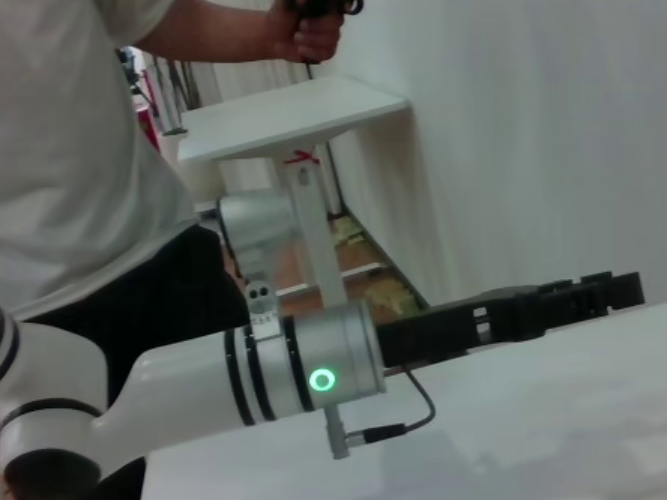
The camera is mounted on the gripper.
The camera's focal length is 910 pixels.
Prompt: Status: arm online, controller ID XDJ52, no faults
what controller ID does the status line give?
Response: The controller ID is XDJ52.

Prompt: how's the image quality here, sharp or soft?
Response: It's a bit soft and grainy, with fairly dull lighting.

Prompt: Please report the distance between the lens and the spot at pixel column 666, row 210. [centimeters]
Response: 98.7

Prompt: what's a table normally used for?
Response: It's used to put things on or work at.

Prompt: For the spot at column 289, row 117 and the person at column 59, row 125, whose distance to the camera is larger?
Response: spot at column 289, row 117

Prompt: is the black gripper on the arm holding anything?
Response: Nothing visible

